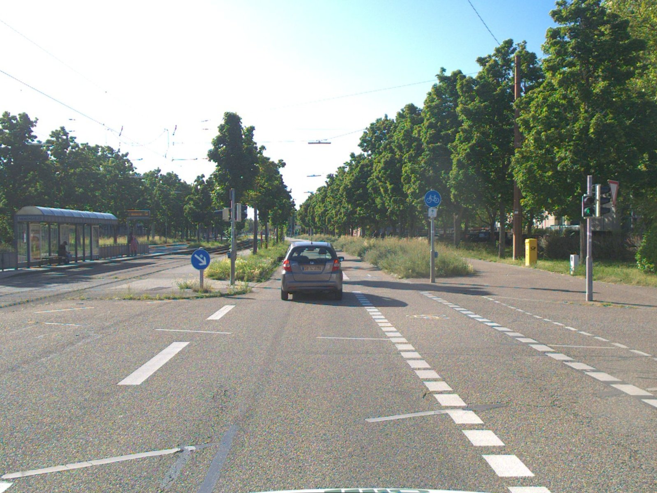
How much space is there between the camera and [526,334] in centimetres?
1120

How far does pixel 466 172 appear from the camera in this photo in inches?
1505

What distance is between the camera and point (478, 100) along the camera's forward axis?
127 feet

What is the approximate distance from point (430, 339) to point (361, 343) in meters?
1.15

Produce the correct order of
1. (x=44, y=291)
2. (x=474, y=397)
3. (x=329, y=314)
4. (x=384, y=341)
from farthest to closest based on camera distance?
(x=44, y=291), (x=329, y=314), (x=384, y=341), (x=474, y=397)

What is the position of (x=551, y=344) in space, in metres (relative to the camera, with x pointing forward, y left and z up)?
(10.16, -3.43, -1.44)

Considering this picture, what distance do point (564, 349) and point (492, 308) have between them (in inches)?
233

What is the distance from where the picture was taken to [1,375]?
7833mm

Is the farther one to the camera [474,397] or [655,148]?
[655,148]

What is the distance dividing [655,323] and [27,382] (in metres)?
11.4

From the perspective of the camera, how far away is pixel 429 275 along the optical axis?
86.2 ft

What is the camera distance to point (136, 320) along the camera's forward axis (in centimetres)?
1321

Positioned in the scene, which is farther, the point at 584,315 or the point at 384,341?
the point at 584,315

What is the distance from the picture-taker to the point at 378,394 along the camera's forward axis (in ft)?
22.7

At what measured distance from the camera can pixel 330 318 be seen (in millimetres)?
13516

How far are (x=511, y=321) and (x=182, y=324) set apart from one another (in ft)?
20.9

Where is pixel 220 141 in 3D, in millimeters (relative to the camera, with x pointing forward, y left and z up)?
(29059, 4734, 4354)

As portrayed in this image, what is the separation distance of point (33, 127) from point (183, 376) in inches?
2543

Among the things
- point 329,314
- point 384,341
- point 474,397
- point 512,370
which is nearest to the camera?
point 474,397

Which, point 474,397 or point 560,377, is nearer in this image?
point 474,397

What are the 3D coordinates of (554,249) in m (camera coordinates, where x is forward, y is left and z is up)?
(46.65, -16.00, -0.24)

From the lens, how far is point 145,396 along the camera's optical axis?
677 cm

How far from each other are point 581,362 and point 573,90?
786 inches
